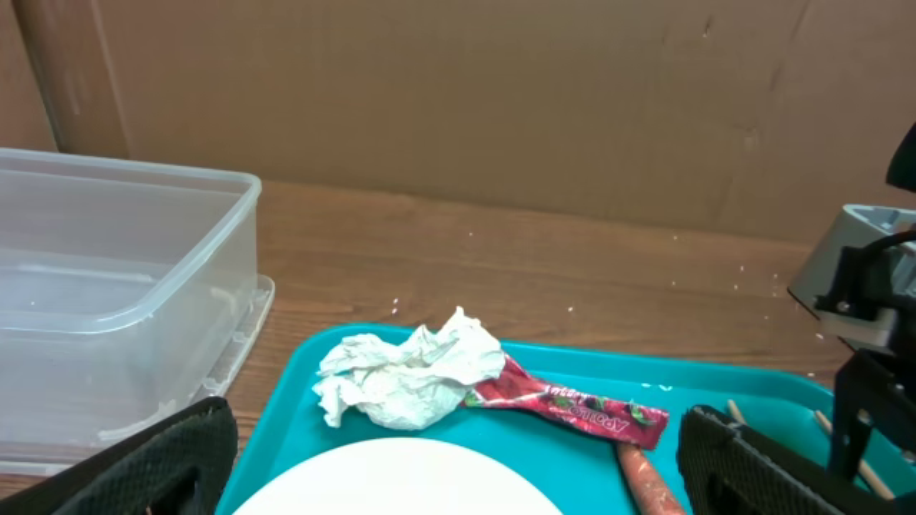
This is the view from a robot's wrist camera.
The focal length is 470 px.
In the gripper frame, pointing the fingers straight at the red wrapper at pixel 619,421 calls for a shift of 0.098 m to the right and 0.142 m down.
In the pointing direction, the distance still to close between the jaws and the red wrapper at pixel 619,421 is 0.141 m.
